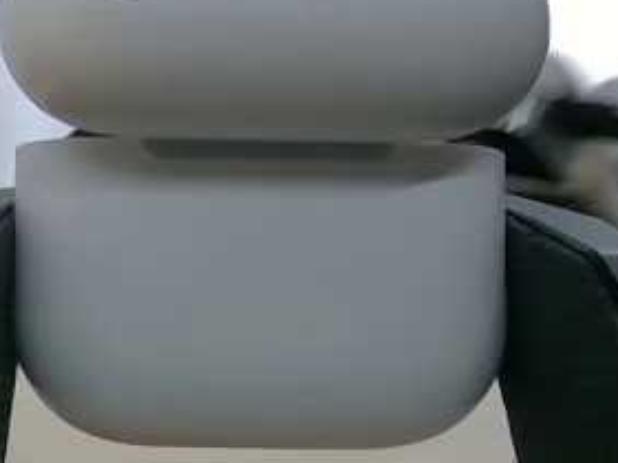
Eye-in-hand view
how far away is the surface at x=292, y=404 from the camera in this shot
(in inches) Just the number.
3.4

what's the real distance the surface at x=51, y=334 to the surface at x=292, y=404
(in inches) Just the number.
1.0

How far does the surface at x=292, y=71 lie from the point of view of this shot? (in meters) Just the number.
0.077

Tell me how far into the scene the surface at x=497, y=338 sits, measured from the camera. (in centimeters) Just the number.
9.2

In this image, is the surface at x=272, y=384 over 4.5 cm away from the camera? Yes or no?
yes

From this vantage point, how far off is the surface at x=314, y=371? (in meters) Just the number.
0.087

